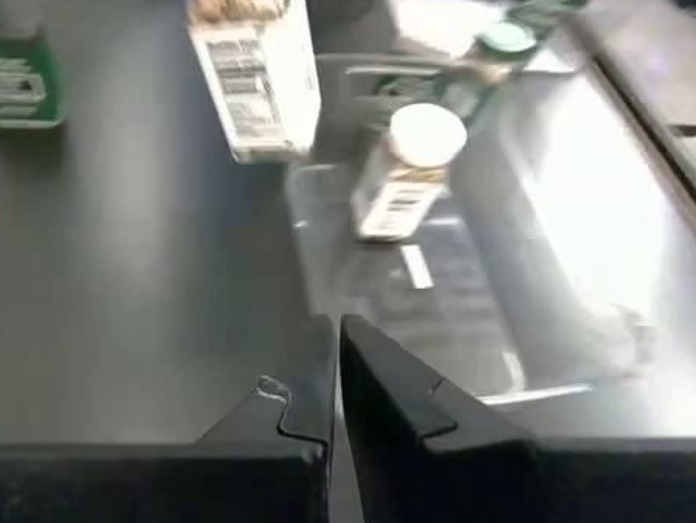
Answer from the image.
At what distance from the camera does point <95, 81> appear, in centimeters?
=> 43.3cm
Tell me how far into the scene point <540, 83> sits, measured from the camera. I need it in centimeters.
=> 60.3cm
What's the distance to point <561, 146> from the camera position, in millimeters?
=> 549mm
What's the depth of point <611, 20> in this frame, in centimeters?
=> 59.5cm
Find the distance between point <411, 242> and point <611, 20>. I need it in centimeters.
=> 39.5cm
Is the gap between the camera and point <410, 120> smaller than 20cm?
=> Nope
